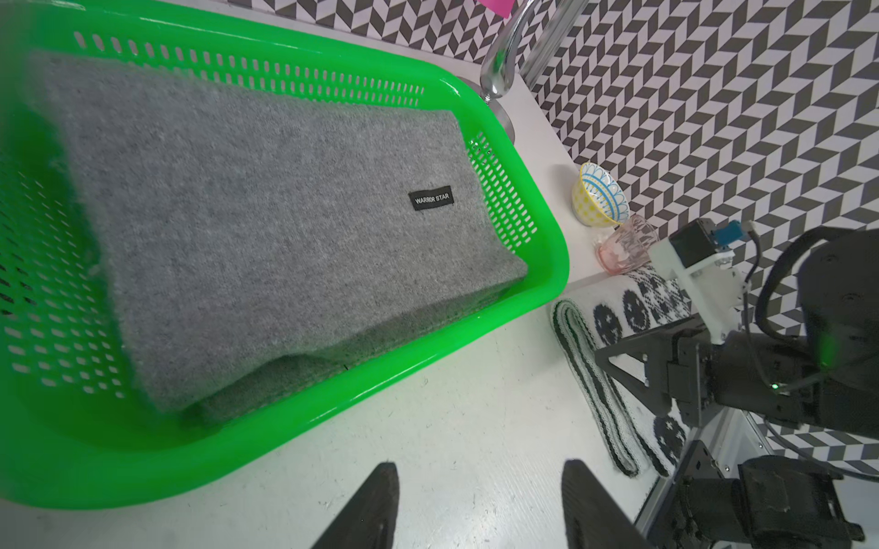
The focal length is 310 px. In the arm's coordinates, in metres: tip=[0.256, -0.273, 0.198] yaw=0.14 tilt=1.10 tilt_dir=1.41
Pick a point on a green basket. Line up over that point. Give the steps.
Green basket: at (89, 450)
Going straight down, the gripper lands at: (330, 472)
Gap right in the image ≈ -0.107 m
Gap up in the image ≈ 0.004 m
Image right, in the arm's axes = (cos(yaw), sin(yaw)) = (cos(0.14), sin(0.14)) = (0.990, 0.140)
Image up, in the arm's axes = (-sin(yaw), cos(yaw)) = (-0.140, 0.990)
Move = gap right × image right + gap up × image up = -0.107 × (0.990, 0.140) + 0.004 × (-0.140, 0.990) = (-0.106, -0.011) m
Goal = tip + move = (0.256, -0.273) + (-0.106, -0.011) = (0.150, -0.284) m
Distance to move = √((-0.106)² + (-0.011)²) = 0.107 m
Lined up before the move (within 0.02 m)? 0.107 ≥ 0.02, so no
